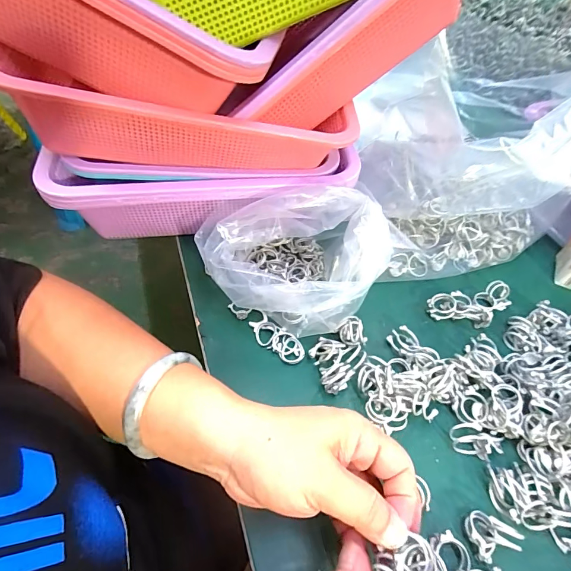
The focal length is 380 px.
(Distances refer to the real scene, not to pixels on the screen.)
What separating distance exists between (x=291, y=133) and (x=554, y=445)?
315 mm

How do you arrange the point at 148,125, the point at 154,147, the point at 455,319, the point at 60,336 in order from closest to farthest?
the point at 60,336, the point at 148,125, the point at 154,147, the point at 455,319

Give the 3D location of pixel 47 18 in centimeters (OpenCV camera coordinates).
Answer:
(-15.7, -17.6, 24.9)

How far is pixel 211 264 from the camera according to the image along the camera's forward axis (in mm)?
326

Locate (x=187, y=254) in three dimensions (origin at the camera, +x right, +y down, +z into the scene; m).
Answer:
(-0.105, -0.033, 0.403)

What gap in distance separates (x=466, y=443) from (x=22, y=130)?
1.955 meters

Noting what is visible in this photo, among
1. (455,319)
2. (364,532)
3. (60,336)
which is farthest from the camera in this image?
(455,319)

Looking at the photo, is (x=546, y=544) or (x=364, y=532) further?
(x=546, y=544)

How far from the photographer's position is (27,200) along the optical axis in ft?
4.752

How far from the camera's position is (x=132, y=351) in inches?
9.69

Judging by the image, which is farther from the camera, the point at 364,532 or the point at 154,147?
the point at 154,147

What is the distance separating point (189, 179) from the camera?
34.2cm

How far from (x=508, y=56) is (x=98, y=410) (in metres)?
0.903

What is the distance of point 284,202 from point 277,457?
0.706 ft

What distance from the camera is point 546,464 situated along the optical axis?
0.285 metres

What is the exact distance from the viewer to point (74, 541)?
0.169 metres

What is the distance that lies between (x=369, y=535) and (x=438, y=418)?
151 mm

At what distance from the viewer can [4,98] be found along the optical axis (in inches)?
62.43

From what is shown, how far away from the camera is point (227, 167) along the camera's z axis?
1.160 feet

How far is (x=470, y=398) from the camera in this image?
0.312 metres

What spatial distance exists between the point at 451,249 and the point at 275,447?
0.321 m

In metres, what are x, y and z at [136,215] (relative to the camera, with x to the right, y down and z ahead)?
(-0.142, -0.067, 0.361)
